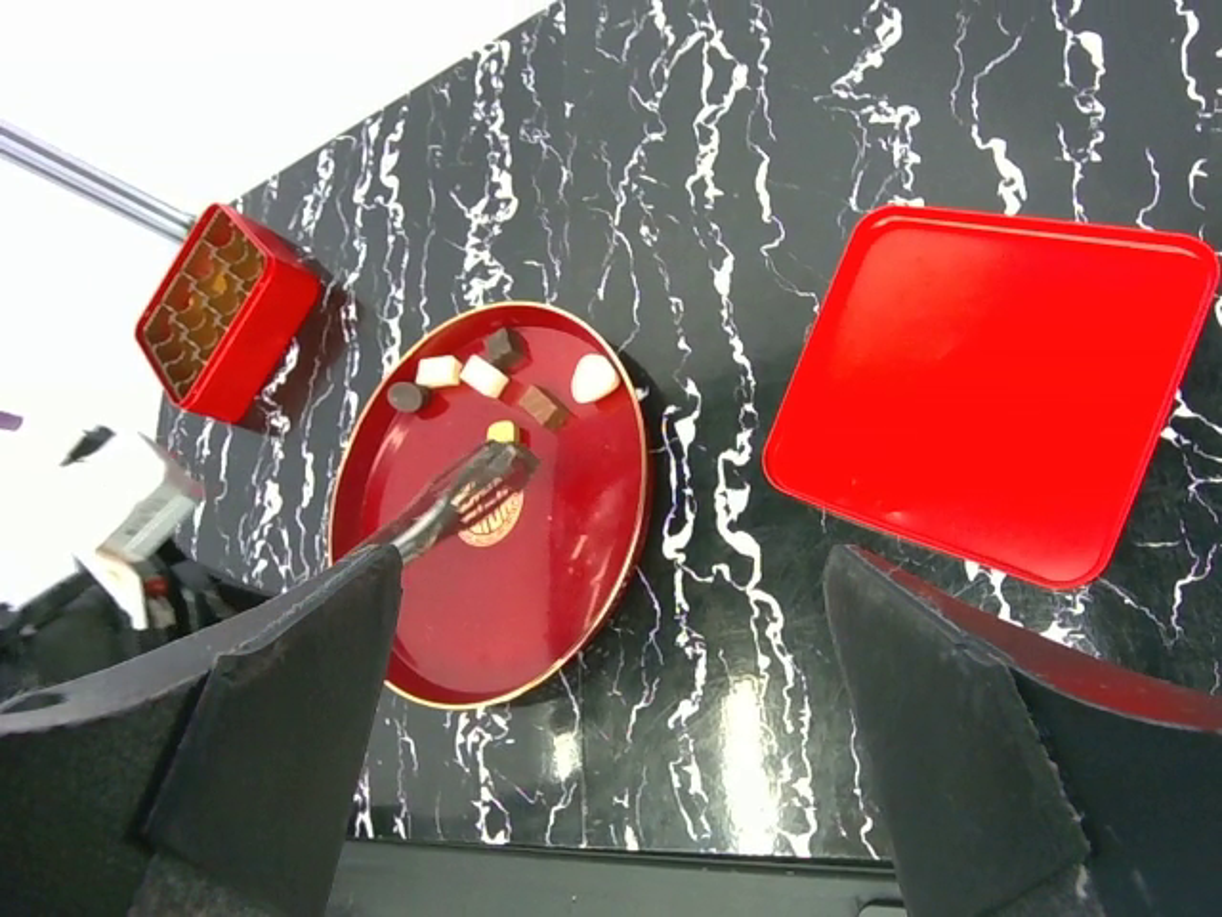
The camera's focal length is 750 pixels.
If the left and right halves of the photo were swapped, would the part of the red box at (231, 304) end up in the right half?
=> yes
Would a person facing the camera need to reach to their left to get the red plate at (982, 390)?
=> yes
